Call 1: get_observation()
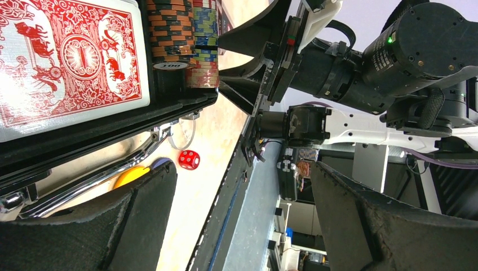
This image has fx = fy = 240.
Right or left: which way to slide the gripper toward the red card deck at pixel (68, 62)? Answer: Left
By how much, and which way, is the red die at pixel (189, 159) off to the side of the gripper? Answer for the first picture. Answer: 2.4 inches left
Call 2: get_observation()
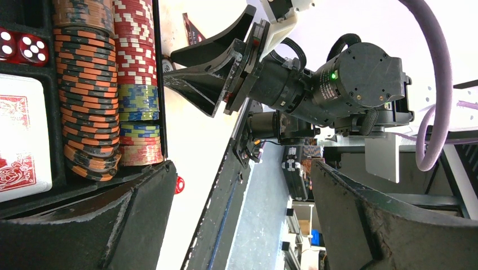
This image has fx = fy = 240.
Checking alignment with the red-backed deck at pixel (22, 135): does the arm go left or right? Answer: Left
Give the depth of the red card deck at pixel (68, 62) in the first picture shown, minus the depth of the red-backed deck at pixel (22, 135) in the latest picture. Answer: -1.0 inches
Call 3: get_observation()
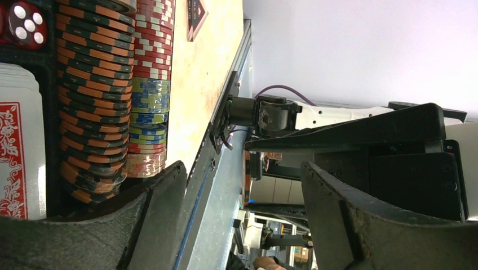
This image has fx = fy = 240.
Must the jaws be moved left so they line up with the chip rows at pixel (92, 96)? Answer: Yes
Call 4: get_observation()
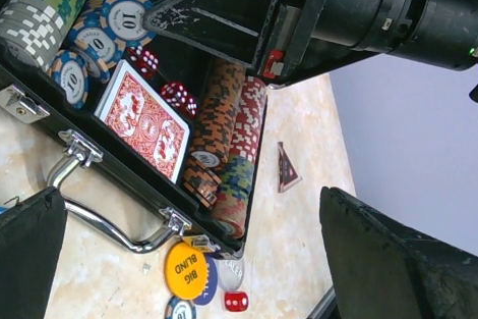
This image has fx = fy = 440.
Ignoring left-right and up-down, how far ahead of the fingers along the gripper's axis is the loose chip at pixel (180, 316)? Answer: Around 1.8 inches
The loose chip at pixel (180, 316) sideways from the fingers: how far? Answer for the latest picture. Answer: 0.4 inches left
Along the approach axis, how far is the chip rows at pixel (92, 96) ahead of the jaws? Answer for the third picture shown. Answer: Around 0.4 inches
